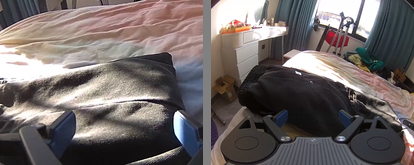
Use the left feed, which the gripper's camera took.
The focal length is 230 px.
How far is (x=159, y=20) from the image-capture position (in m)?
0.54

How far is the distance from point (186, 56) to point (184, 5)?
0.794ft

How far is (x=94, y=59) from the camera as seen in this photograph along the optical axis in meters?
0.47

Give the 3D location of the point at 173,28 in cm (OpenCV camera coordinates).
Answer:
(16.2, -12.1, 49.0)

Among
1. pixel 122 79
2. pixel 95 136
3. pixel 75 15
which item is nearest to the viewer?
pixel 95 136

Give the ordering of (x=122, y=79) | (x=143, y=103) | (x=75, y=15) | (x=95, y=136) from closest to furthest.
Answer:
(x=95, y=136) < (x=143, y=103) < (x=122, y=79) < (x=75, y=15)

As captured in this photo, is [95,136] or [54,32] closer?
[95,136]

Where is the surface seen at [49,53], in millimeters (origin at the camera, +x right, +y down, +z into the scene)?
(-126, -70, 549)

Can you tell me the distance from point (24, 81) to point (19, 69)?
7.17 inches

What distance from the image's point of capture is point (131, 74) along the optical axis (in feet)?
0.99

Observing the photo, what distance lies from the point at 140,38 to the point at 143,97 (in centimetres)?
27.6

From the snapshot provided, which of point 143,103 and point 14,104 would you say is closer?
point 143,103

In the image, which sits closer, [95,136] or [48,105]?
[95,136]

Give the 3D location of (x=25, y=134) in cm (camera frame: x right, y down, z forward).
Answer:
(-3.2, 2.2, 9.0)

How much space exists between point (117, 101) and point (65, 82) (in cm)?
10.1

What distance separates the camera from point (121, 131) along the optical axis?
209 millimetres

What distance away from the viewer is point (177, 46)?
420mm

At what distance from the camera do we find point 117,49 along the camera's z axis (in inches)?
18.89

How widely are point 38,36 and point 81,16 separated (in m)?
0.14

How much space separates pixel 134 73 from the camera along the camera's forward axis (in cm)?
30.1

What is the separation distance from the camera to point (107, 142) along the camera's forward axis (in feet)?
0.66

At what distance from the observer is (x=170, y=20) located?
0.52 m

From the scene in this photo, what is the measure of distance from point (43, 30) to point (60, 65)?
0.719 ft
